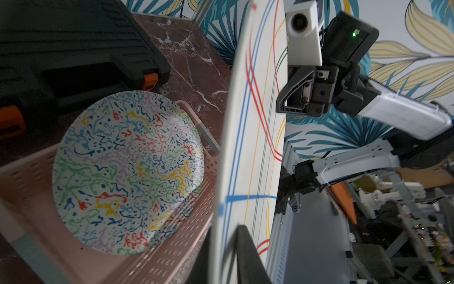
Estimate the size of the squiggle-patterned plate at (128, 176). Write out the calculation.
Real span ≈ 24.2 cm
Opposite edges: (74, 121), (181, 222)
Apparent span = √((181 - 74)² + (222 - 121)²) = 147 px
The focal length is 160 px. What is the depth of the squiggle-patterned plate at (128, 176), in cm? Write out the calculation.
Depth = focal length × real span / apparent span = 160 × 24.2 / 147 = 26.3 cm
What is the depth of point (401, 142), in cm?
39.1
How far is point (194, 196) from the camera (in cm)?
36.5
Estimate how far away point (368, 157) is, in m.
0.426
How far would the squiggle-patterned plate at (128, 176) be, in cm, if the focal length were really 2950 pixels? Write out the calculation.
Depth = focal length × real span / apparent span = 2950 × 24.2 / 147 = 485.6 cm
